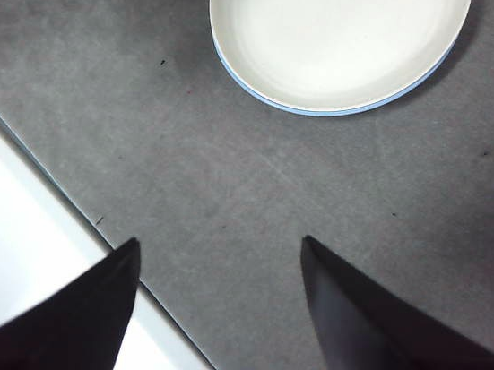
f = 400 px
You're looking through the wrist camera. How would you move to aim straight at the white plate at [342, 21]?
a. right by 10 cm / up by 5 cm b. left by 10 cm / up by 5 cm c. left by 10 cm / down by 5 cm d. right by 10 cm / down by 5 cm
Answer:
a. right by 10 cm / up by 5 cm
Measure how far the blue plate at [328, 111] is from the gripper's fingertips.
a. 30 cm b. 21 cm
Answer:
b. 21 cm
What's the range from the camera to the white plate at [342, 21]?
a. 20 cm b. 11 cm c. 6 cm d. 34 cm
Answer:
d. 34 cm
